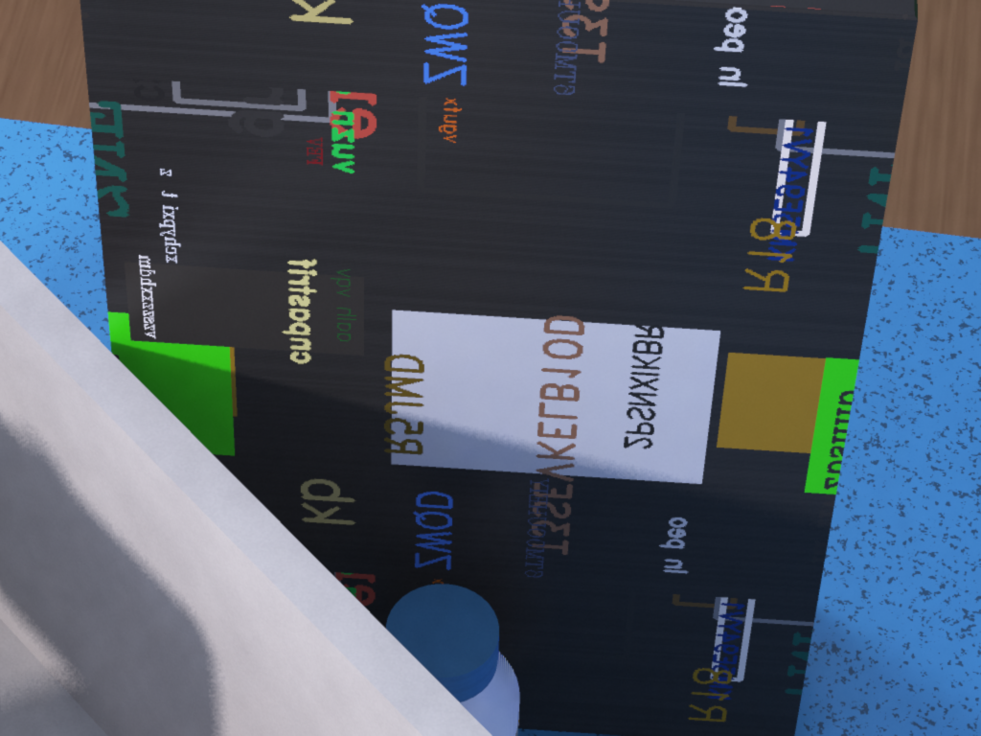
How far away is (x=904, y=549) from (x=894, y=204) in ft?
3.527

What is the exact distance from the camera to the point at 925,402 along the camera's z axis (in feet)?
3.663

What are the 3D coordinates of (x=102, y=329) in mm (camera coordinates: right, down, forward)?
(-123, -12, 1126)

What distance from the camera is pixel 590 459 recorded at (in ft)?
3.060

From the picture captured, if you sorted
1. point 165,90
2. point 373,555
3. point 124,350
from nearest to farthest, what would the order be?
point 165,90
point 124,350
point 373,555

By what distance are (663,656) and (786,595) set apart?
4.6 cm

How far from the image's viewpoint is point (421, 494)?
94.9 cm

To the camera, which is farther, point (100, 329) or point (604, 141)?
point (100, 329)

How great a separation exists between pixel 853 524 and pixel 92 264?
0.851 ft

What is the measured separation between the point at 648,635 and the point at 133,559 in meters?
0.154

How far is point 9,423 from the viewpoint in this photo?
3.129ft

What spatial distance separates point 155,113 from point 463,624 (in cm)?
17.7

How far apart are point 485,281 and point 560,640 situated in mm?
157

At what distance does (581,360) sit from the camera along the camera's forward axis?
2.955 ft

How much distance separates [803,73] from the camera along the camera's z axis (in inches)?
32.06

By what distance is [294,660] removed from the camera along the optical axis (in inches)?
34.43

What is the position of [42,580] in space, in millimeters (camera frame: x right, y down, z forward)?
(-126, 60, 1001)

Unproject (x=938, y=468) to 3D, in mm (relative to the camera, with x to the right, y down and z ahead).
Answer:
(139, 31, 1100)

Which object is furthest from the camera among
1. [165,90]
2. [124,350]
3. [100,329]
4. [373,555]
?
[100,329]

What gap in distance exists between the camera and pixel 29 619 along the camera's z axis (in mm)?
1030

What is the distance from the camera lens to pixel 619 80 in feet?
2.690

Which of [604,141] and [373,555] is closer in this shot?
[604,141]
